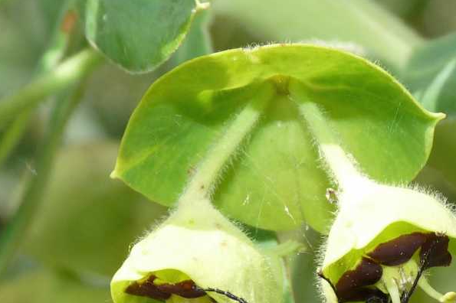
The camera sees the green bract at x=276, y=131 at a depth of 0.068 m.
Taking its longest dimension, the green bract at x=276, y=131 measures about 0.011 m.
